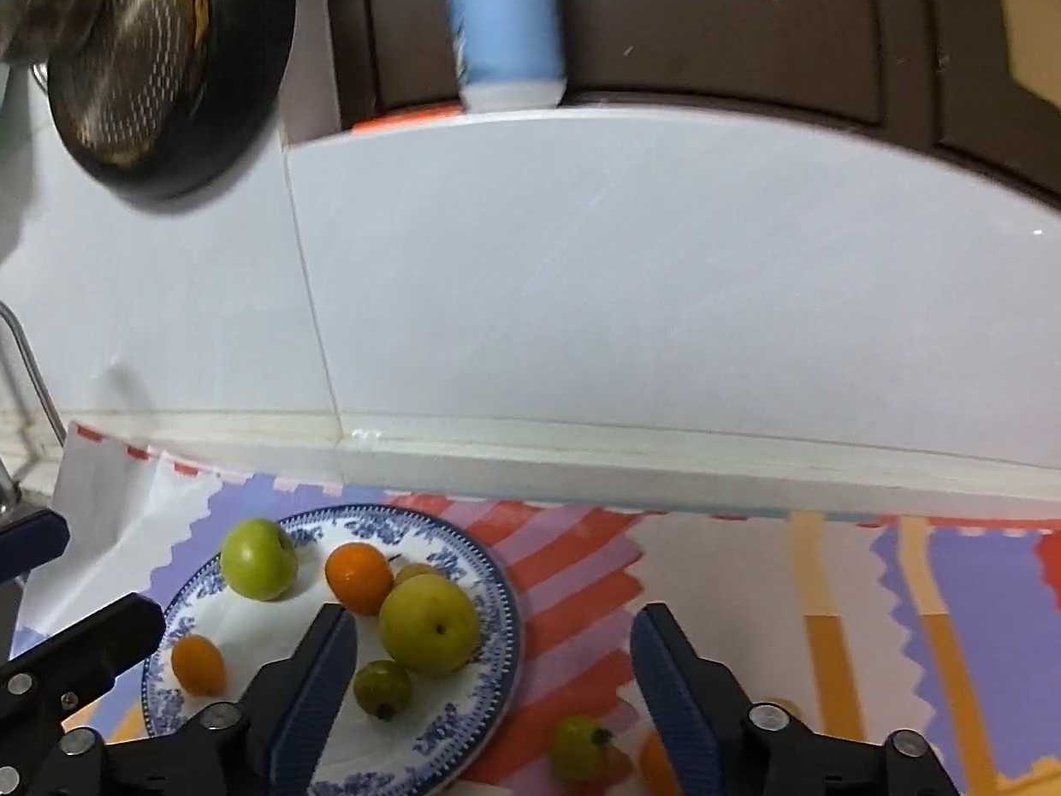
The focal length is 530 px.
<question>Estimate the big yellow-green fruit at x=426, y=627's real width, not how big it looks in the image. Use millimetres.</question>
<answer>48 mm</answer>
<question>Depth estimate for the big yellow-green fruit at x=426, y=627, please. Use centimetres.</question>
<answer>22.9 cm</answer>
